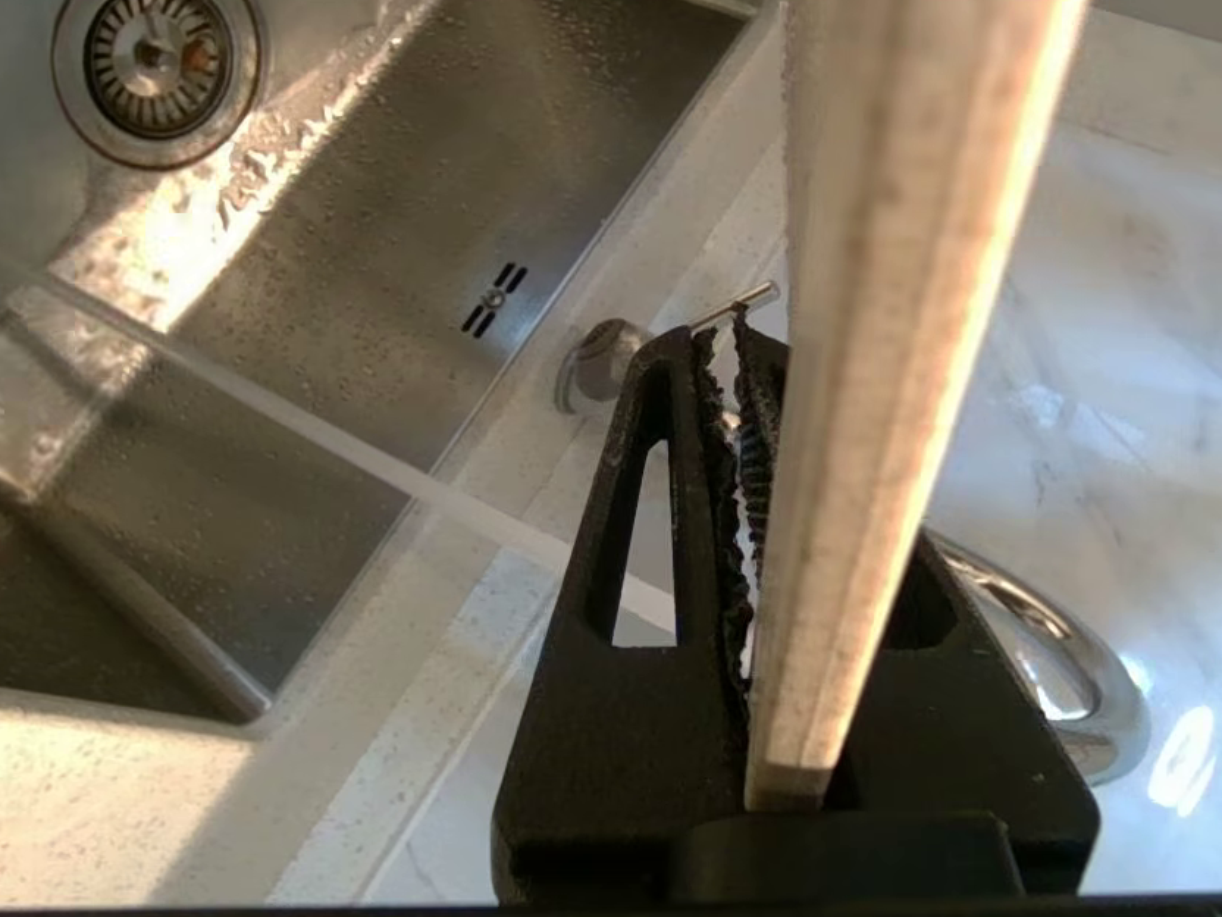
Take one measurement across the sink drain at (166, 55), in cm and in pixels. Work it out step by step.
True span ≈ 11.1 cm
Opposite edges: (52, 55), (259, 55)
Span in the image = 259 - 52 = 207 px
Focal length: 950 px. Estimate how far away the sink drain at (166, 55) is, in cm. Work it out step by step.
Depth = focal length · true span / span in the image = 950 · 11.1 / 207 = 50.9 cm
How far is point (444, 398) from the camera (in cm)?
52.5
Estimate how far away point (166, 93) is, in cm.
51.2
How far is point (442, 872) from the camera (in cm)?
51.6
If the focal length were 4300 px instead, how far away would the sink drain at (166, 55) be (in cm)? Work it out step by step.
Depth = focal length · true span / span in the image = 4300 · 11.1 / 207 = 230.6 cm
